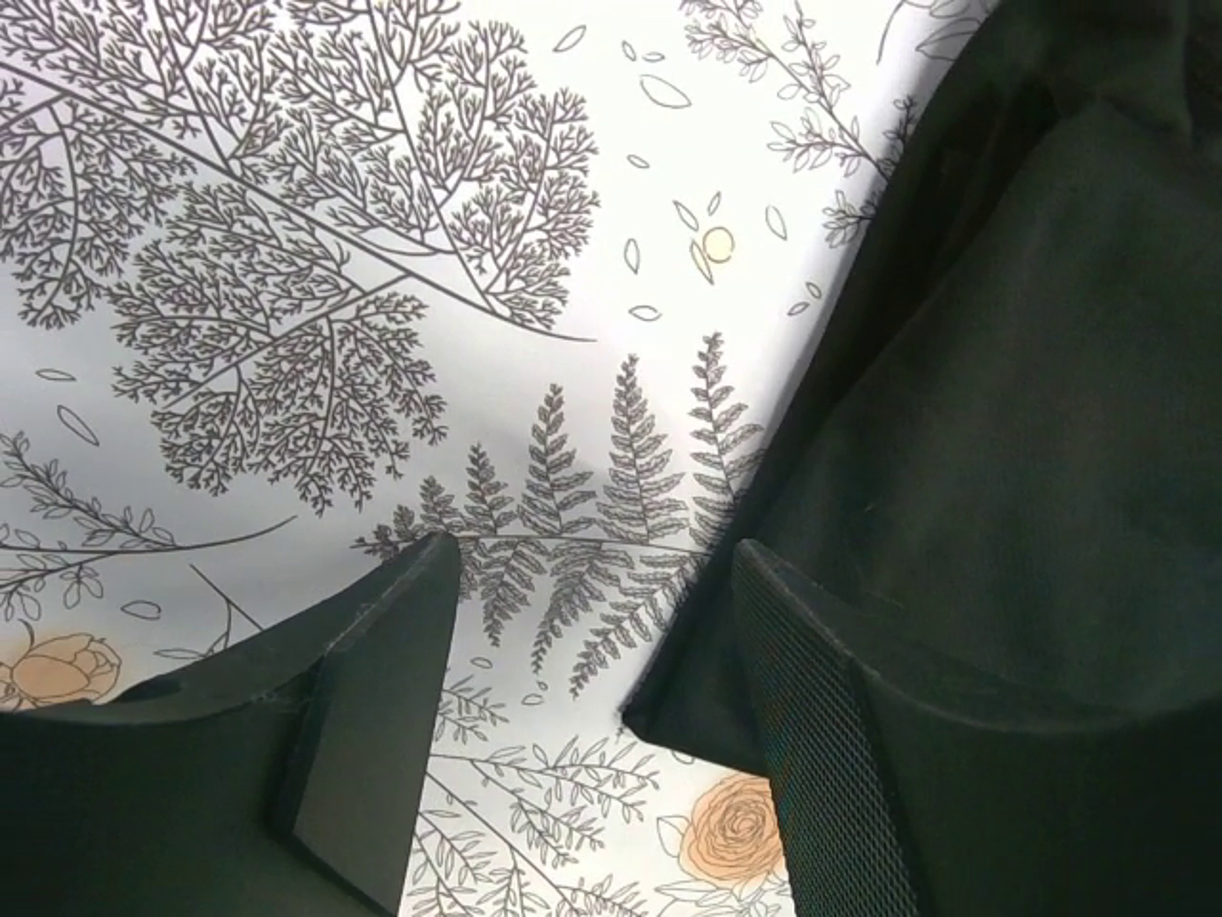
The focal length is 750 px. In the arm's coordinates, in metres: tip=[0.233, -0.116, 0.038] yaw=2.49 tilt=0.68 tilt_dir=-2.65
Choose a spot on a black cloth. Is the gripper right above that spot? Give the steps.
Black cloth: pixel (990, 469)
Going straight down, the gripper lands at: (560, 521)
Gap right in the image ≈ 0.094 m
Gap up in the image ≈ 0.012 m
Image right, in the arm's axes = (cos(yaw), sin(yaw)) = (cos(2.49), sin(2.49)) = (-0.795, 0.606)
Image up, in the arm's axes = (-sin(yaw), cos(yaw)) = (-0.606, -0.795)
Move = gap right · image right + gap up · image up = 0.094 · (-0.795, 0.606) + 0.012 · (-0.606, -0.795) = (-0.082, 0.047) m
New position = tip + move = (0.233, -0.116) + (-0.082, 0.047) = (0.151, -0.069) m
Distance to move = √((-0.082)² + 0.047²) = 0.095 m
Lined up (within 0.02 m)? 0.095 ≥ 0.02, so no
